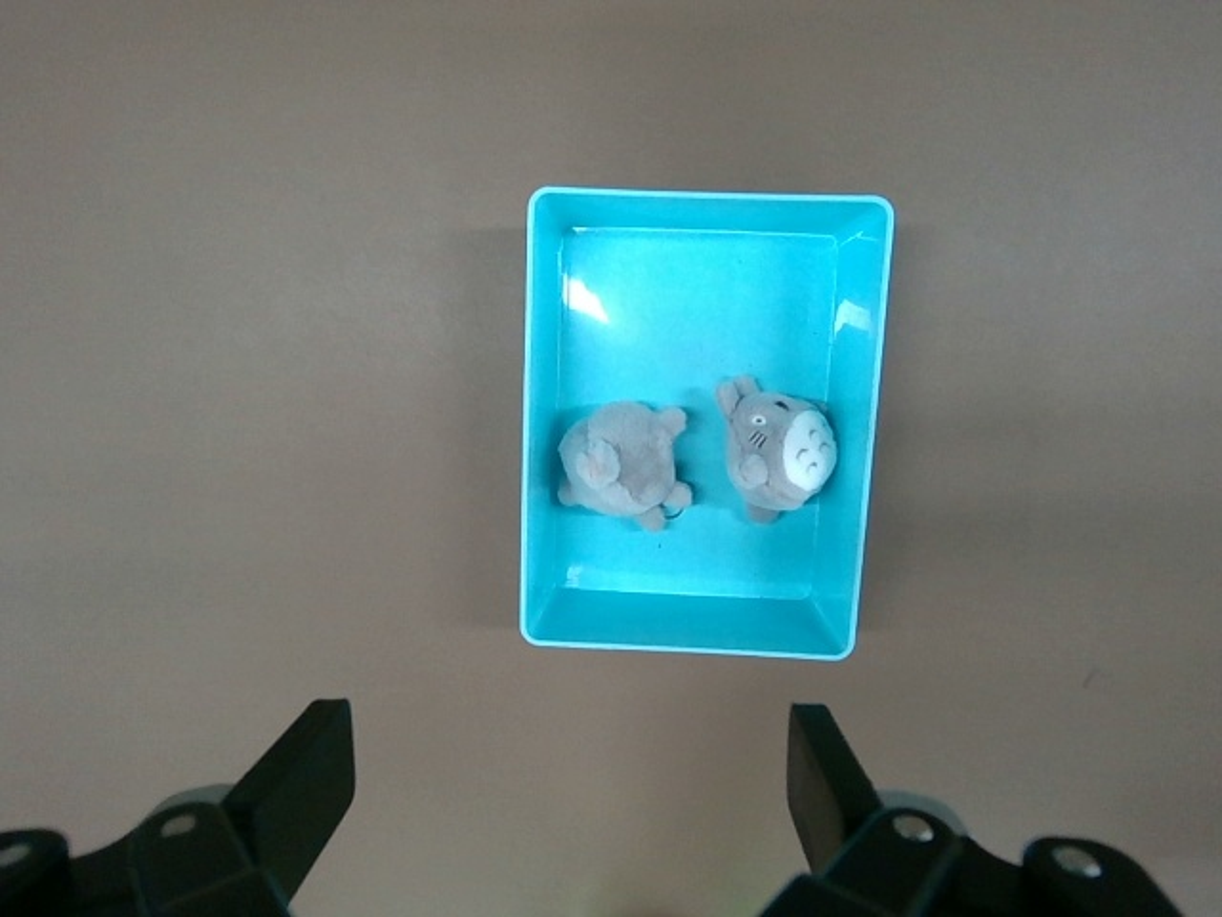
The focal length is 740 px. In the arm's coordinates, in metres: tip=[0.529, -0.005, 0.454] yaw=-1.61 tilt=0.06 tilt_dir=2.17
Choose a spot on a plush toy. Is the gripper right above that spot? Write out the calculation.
Plush toy: at (617, 453)
Where the gripper would land: (627, 485)
Gap right in the image ≈ -0.007 m
Gap up in the image ≈ 0.024 m
Image right, in the arm's axes = (cos(yaw), sin(yaw)) = (cos(-1.61), sin(-1.61)) = (-0.039, -0.999)
Image up, in the arm's axes = (-sin(yaw), cos(yaw)) = (0.999, -0.039)
Move = gap right × image right + gap up × image up = -0.007 × (-0.039, -0.999) + 0.024 × (0.999, -0.039) = (0.024, 0.006) m
New position = tip + move = (0.529, -0.005) + (0.024, 0.006) = (0.553, 0.001) m
Distance to move = √(0.024² + 0.006²) = 0.025 m
Lined up (within 0.02 m)? 0.025 ≥ 0.02, so no
